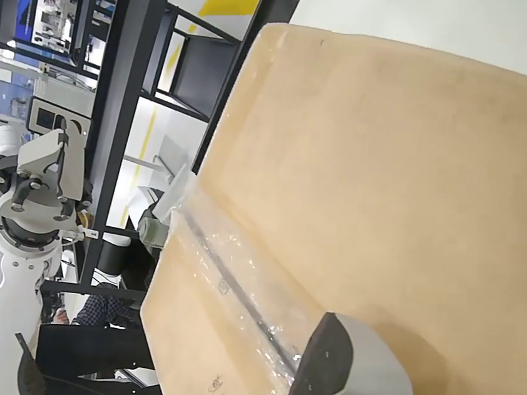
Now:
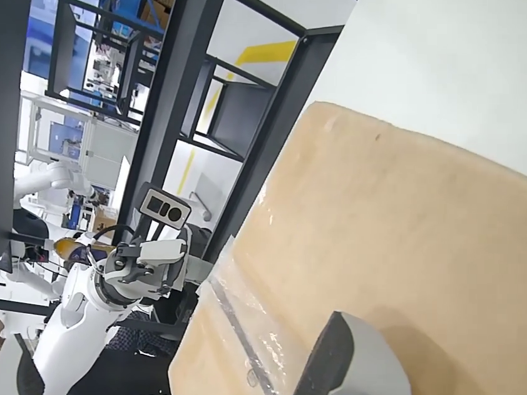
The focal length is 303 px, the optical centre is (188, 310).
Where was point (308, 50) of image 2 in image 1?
[275, 0]
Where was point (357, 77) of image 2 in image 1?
[328, 22]
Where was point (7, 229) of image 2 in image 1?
out of view
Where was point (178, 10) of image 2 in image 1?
out of view
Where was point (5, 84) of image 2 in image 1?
out of view
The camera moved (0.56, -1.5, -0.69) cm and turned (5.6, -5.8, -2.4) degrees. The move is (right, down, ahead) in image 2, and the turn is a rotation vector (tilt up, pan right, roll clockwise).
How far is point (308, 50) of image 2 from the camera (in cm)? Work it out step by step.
In image 1: (275, 0)
Lens distortion: too large to triangulate
Depth by eye ≈ 63.9 cm
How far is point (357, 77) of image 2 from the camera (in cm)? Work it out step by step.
In image 1: (328, 22)
Lens distortion: too large to triangulate
Depth by eye ≈ 32.0 cm
